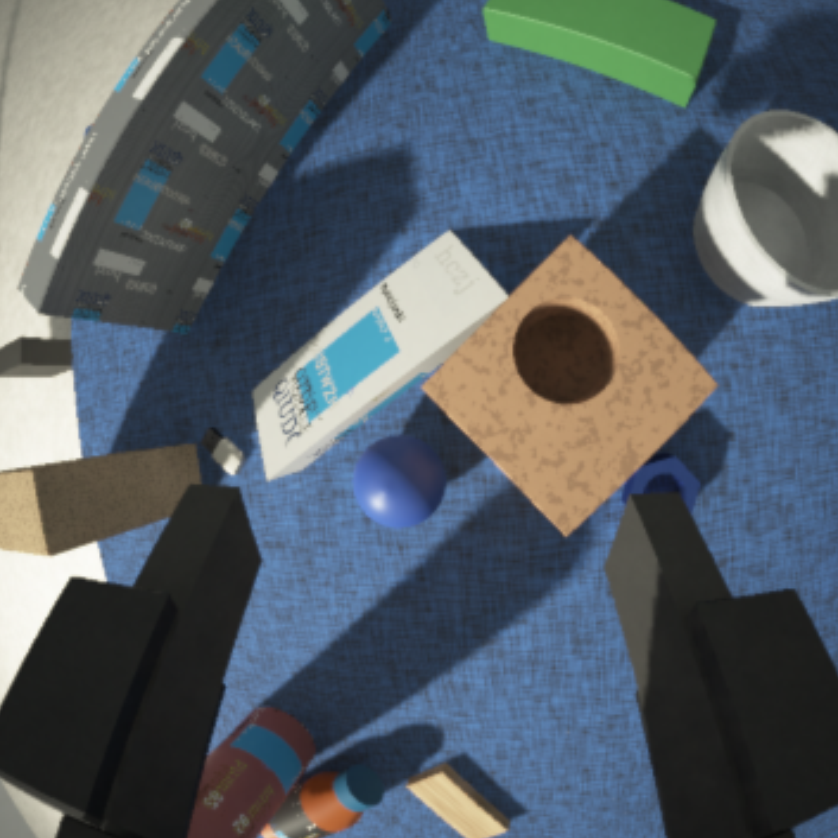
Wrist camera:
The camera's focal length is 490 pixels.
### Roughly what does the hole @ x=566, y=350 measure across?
About 1.5 inches.

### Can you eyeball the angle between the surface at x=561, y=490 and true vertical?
About 90 deg.

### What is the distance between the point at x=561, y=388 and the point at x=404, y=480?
About 3.0 inches.

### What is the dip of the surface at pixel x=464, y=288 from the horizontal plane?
About 34 deg.

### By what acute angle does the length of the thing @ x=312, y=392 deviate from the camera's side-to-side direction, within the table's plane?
About 36 deg.

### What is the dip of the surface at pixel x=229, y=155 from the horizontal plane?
About 90 deg.

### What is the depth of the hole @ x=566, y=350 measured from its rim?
About 1.5 inches.

